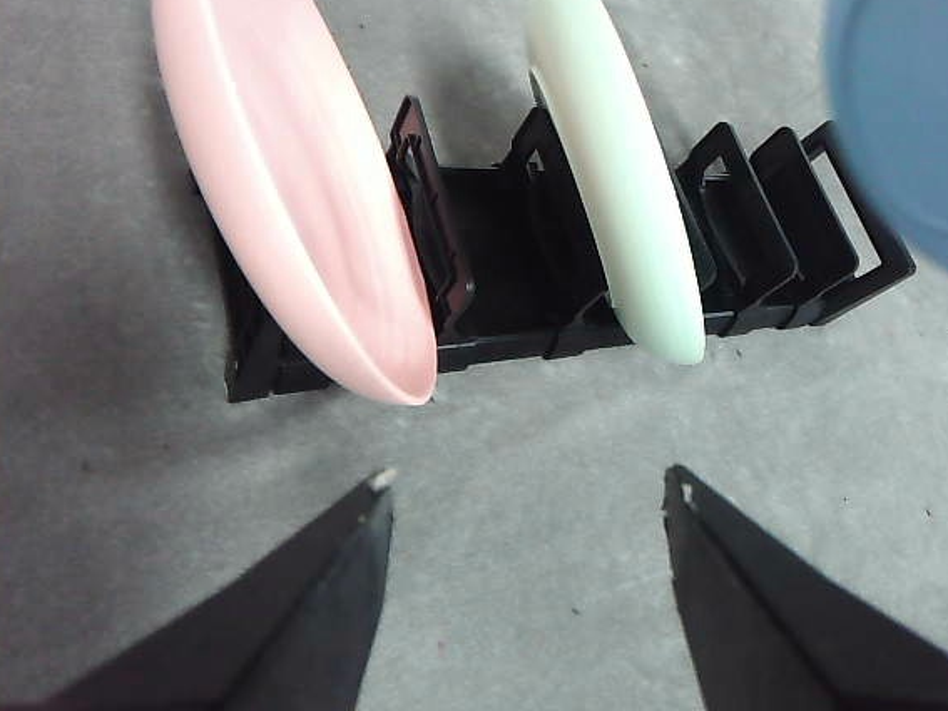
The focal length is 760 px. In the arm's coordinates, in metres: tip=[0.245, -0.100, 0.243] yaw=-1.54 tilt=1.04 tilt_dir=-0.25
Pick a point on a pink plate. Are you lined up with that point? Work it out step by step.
Pink plate: at (278, 138)
Where the gripper would land, going straight down: (291, 700)
Gap right in the picture ~ -0.055 m
Gap up in the picture ~ 0.185 m
Picture right, in the arm's axes = (cos(yaw), sin(yaw)) = (cos(-1.54), sin(-1.54)) = (0.031, -1.000)
Picture up, in the arm's axes = (-sin(yaw), cos(yaw)) = (1.000, 0.031)
Move = gap right * picture right + gap up * picture up = -0.055 * (0.031, -1.000) + 0.185 * (1.000, 0.031) = (0.183, 0.061) m
Goal = tip + move = (0.245, -0.100) + (0.183, 0.061) = (0.428, -0.039) m
Distance to move = sqrt(0.183**2 + 0.061**2) = 0.193 m
Lined up (within 0.02 m)? 0.193 >= 0.02, so no
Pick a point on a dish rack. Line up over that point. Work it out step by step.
Dish rack: at (515, 288)
Where the gripper would land, going straight down: (291, 700)
Gap right in the picture ~ 0.079 m
Gap up in the picture ~ 0.201 m
Picture right, in the arm's axes = (cos(yaw), sin(yaw)) = (cos(-1.54), sin(-1.54)) = (0.031, -1.000)
Picture up, in the arm's axes = (-sin(yaw), cos(yaw)) = (1.000, 0.031)
Move = gap right * picture right + gap up * picture up = 0.079 * (0.031, -1.000) + 0.201 * (1.000, 0.031) = (0.203, -0.073) m
Goal = tip + move = (0.245, -0.100) + (0.203, -0.073) = (0.448, -0.173) m
Distance to move = sqrt(0.203**2 + (-0.073)**2) = 0.216 m
Lined up to begin with (within 0.02 m)? 0.216 >= 0.02, so no
